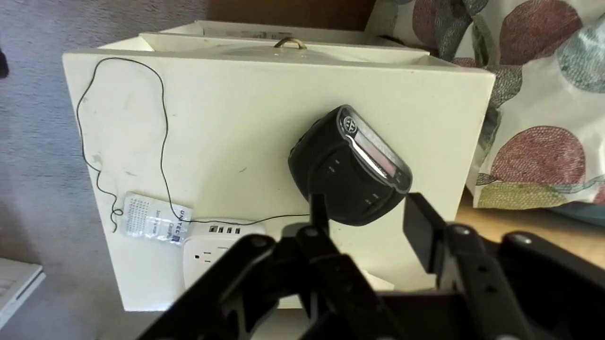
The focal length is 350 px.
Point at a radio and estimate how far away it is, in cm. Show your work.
Pixel: (350, 175)
Endpoints: (307, 130), (386, 213)
Apparent size = √((386 - 307)² + (213 - 130)²) = 115 px
Real size ≈ 13.2 cm
Depth = focal length · real size / apparent size = 350 · 13.2 / 115 = 40.2 cm
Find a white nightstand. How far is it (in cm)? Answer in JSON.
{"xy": [237, 113], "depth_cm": 38.2}
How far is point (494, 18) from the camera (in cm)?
57.6
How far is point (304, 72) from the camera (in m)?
0.367
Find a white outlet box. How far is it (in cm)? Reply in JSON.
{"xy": [208, 250], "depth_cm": 41.2}
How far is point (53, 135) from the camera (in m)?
1.074
